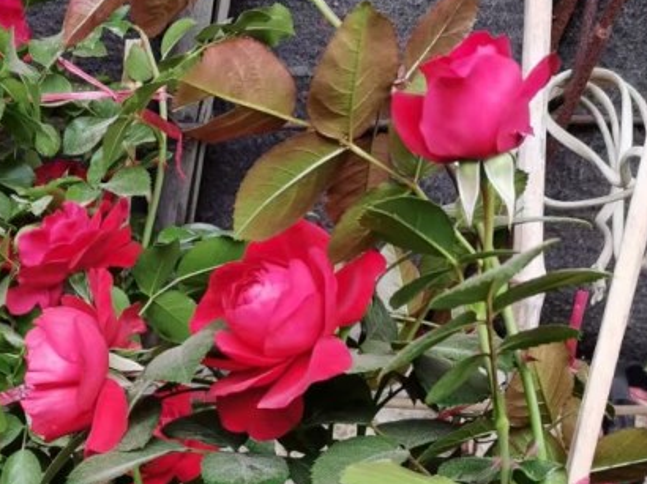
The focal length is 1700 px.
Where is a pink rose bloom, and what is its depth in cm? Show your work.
Pixel: (281, 327)
Opposite edges: (232, 431), (327, 232)
Size in pixels = √((327 - 232)² + (431 - 232)²) = 221 px
Physical size ≈ 12.1 cm
Depth = focal length × physical size / size in pixels = 1700 × 12.1 / 221 = 93.1 cm
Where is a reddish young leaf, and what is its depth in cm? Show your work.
Pixel: (354, 74)
Opposite edges: (332, 136), (377, 10)
Size in pixels = √((377 - 332)² + (136 - 10)²) = 134 px
Physical size ≈ 7.3 cm
Depth = focal length × physical size / size in pixels = 1700 × 7.3 / 134 = 92.6 cm
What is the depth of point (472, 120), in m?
0.863
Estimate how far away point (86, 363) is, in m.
1.007
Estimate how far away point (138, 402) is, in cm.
102.8
